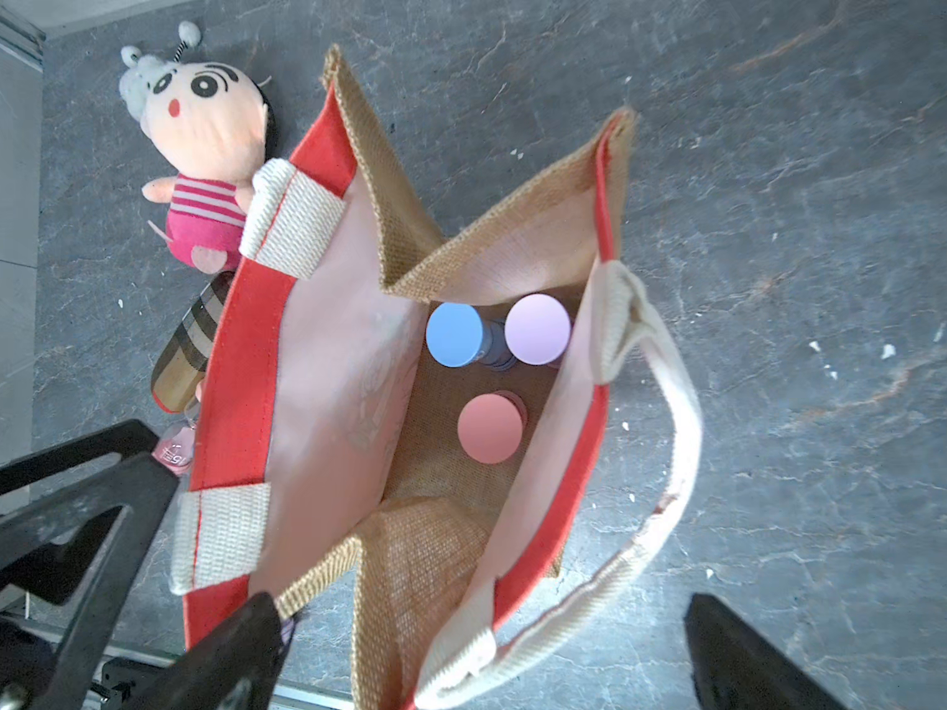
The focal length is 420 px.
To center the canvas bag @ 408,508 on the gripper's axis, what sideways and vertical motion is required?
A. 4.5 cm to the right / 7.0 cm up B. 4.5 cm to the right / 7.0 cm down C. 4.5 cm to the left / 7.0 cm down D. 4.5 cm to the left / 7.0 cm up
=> C.
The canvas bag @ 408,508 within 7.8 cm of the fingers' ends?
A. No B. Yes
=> A.
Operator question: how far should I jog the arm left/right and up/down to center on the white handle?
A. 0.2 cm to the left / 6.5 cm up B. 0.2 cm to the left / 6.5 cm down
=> B.
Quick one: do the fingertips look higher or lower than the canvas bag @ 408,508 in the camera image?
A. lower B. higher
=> A.
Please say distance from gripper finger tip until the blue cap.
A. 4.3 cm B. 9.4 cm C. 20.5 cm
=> C.
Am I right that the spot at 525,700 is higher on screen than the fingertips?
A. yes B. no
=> B.
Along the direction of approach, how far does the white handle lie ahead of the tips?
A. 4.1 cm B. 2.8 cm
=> B.
